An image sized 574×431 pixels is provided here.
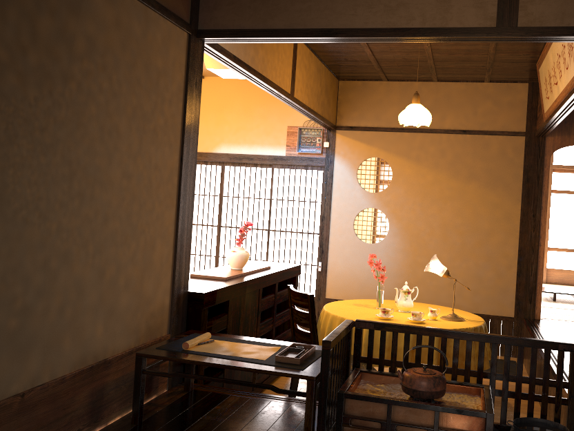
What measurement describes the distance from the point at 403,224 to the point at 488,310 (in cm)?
134

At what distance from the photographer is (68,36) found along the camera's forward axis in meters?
2.45

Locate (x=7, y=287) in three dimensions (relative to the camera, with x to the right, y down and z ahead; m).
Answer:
(-1.00, 0.26, 2.24)

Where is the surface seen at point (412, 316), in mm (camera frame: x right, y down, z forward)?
(951, 762, 4595)

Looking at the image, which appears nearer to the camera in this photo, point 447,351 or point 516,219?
point 447,351

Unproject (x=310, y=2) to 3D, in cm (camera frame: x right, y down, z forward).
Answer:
(13, -117, 333)

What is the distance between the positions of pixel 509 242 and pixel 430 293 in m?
1.04

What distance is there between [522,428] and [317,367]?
0.94 meters

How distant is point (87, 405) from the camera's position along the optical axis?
108 inches

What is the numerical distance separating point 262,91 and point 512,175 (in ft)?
10.2

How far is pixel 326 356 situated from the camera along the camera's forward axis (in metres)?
2.68

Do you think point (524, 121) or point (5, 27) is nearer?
point (5, 27)

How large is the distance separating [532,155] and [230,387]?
170 inches

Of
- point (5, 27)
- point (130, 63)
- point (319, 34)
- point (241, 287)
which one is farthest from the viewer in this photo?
point (241, 287)

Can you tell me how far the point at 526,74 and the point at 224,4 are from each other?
13.2 feet

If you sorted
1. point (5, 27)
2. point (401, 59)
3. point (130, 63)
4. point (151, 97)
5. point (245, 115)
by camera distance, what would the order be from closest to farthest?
point (5, 27) < point (130, 63) < point (151, 97) < point (401, 59) < point (245, 115)

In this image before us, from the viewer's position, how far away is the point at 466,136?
682cm

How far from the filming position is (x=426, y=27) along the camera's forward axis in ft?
10.3

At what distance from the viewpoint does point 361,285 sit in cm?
716

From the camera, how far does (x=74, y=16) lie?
2477mm

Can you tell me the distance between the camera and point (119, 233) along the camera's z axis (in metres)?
2.92

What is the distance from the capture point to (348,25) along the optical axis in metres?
3.27
